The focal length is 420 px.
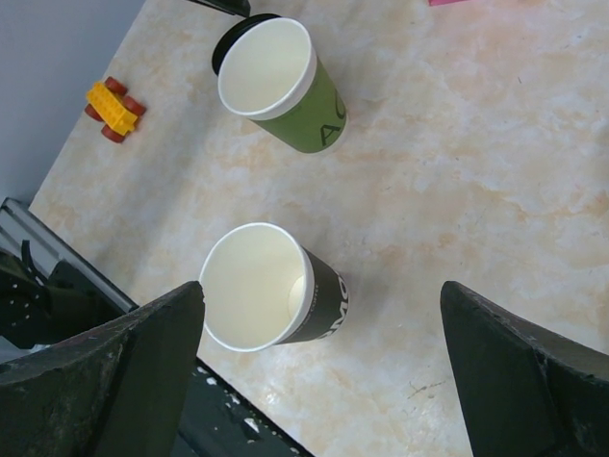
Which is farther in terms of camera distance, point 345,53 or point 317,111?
point 345,53

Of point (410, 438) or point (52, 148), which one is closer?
point (410, 438)

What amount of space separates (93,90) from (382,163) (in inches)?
17.55

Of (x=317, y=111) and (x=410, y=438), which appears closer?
(x=410, y=438)

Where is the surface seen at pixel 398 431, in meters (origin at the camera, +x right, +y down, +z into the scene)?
(0.073, 0.157, 0.314)

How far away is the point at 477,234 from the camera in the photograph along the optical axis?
1.070 ft

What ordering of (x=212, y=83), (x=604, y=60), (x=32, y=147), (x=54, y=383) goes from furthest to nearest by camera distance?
(x=32, y=147) > (x=212, y=83) > (x=604, y=60) > (x=54, y=383)

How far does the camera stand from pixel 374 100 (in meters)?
0.409

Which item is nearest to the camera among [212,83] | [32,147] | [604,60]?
[604,60]

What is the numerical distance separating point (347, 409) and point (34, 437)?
30.7 cm

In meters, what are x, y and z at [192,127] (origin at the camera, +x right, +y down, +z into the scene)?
(-0.137, -0.125, 0.525)

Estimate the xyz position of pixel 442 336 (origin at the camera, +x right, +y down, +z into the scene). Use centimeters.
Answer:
(10.8, 8.5, 31.9)

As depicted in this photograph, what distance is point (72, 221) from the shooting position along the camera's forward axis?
59.0cm

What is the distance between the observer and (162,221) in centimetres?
50.5

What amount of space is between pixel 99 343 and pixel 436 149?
13.02 inches

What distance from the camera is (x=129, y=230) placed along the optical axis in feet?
1.733

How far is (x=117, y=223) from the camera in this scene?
543 mm

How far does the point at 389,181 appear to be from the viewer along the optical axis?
37.7cm

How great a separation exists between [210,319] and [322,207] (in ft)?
0.530

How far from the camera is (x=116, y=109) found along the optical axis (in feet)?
1.849

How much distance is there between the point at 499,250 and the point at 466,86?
0.155 metres

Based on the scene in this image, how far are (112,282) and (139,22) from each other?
404 mm

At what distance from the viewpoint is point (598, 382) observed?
0.061 metres
